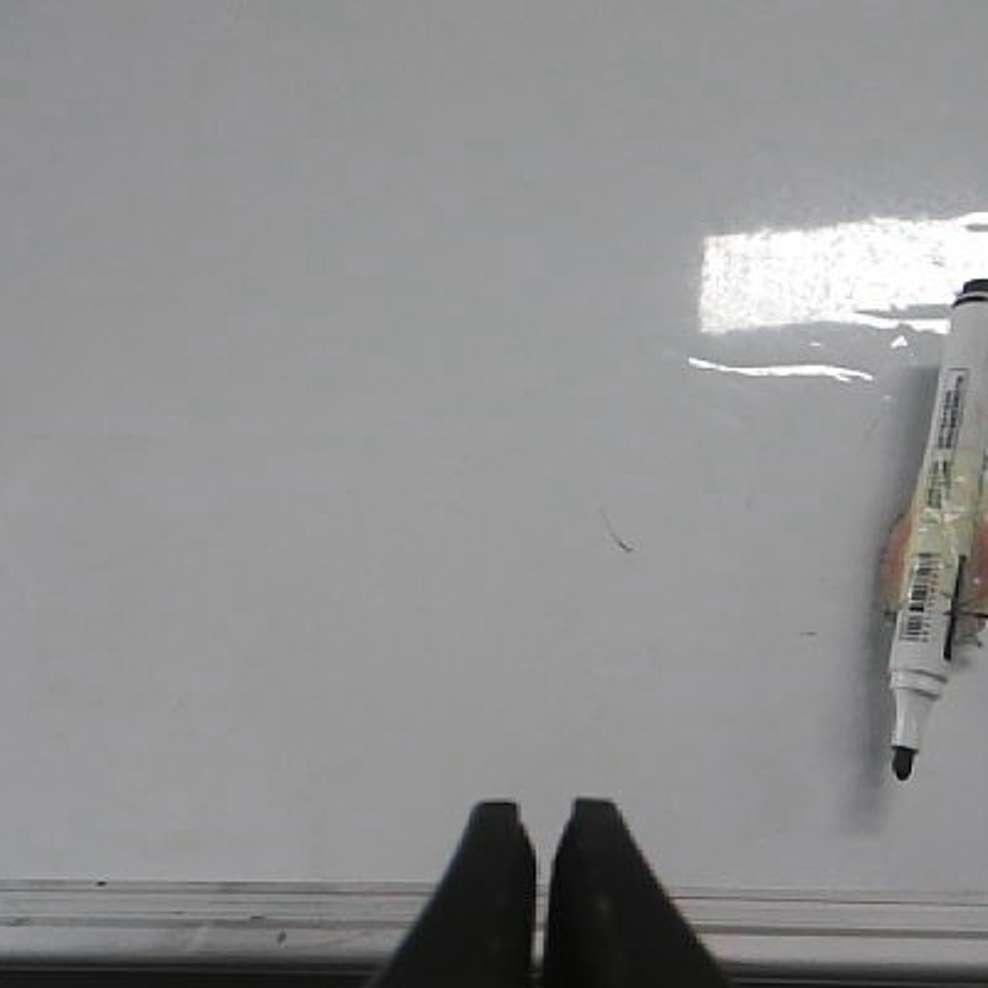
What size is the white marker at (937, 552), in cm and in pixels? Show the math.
Physical size ≈ 14.2 cm
Endpoints: (898, 776), (986, 279)
Size in the image = √((986 − 898)² + (776 − 279)²) = 505 px
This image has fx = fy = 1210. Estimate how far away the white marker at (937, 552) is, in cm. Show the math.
Distance = focal length × physical size ÷ size in the image = 1210 × 14.2 ÷ 505 = 34.0 cm
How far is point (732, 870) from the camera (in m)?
0.308
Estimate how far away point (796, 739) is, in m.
0.320
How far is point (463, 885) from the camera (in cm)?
9.5
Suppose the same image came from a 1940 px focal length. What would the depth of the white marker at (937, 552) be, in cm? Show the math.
Distance = focal length × physical size ÷ size in the image = 1940 × 14.2 ÷ 505 = 54.6 cm
